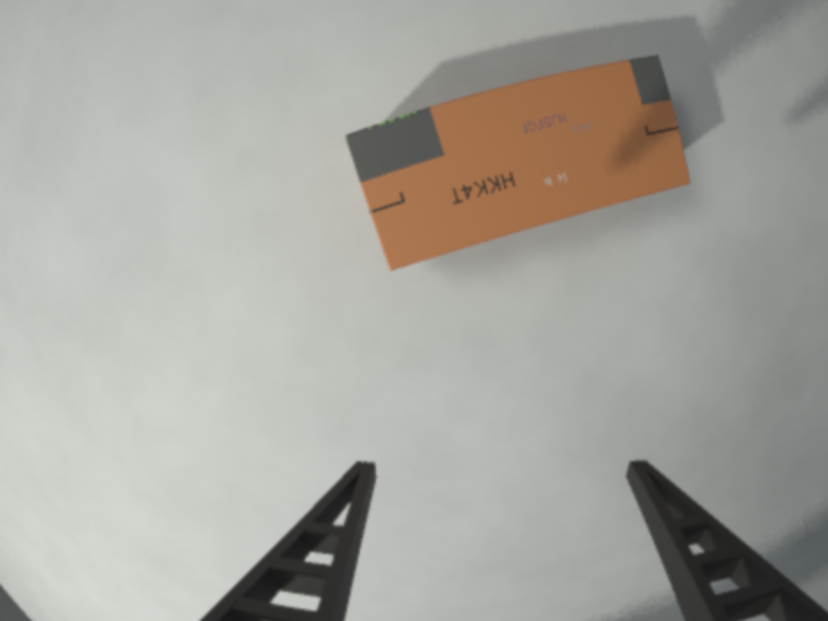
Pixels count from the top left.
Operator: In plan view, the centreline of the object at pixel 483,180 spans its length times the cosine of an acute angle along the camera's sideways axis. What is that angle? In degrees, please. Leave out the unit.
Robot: 19
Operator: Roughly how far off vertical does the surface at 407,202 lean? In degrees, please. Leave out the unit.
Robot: 90
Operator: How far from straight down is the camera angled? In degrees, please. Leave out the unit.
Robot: 18
